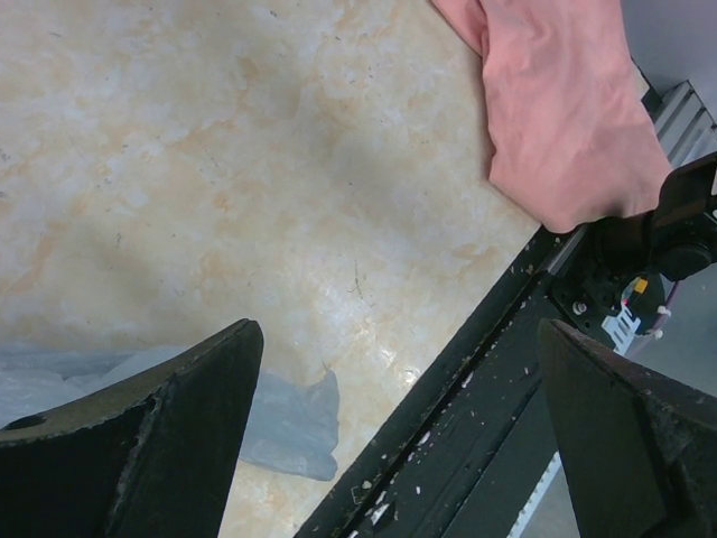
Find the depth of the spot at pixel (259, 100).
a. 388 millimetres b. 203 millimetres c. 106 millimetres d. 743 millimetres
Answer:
a.
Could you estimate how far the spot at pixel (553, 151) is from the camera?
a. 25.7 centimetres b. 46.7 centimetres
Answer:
b.
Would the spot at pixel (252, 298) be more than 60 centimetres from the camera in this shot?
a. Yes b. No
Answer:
b.
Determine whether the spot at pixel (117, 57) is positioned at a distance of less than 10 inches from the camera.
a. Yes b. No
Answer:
b.
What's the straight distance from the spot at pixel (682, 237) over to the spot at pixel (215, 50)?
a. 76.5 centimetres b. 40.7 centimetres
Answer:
b.
